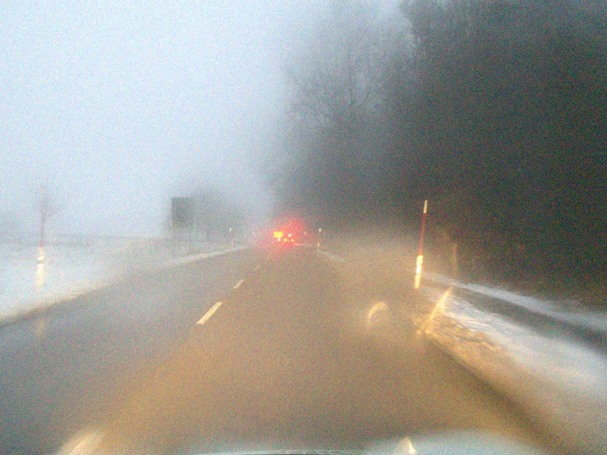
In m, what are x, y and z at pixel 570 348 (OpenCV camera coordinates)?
(3.61, 1.56, 8.39)

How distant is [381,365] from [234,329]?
2890mm

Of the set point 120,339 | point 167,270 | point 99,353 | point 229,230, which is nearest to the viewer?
point 99,353

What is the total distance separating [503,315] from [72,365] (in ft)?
28.4

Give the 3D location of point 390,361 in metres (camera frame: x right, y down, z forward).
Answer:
(1.02, 1.49, 7.22)

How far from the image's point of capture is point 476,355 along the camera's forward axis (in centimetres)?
738

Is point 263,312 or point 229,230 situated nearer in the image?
point 263,312

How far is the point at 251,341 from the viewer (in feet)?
27.7

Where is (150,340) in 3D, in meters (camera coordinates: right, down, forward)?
(-2.05, 1.44, 8.16)

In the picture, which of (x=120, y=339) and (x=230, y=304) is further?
(x=230, y=304)

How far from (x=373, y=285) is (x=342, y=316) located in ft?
21.0

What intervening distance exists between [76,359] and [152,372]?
1.14 meters

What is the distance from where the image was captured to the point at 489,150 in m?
14.6

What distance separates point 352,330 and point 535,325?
148 inches

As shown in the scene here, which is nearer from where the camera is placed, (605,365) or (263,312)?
(605,365)

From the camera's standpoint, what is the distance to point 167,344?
8.05 m

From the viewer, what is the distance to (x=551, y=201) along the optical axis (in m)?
15.0

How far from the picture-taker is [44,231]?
14.1m

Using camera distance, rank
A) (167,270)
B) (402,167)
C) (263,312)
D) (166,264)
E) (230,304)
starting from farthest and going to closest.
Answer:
(402,167), (166,264), (167,270), (230,304), (263,312)

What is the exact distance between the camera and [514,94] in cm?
1390

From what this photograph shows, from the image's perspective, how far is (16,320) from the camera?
10.4 metres

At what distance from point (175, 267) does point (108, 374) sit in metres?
18.1

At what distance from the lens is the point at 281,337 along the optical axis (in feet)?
28.6
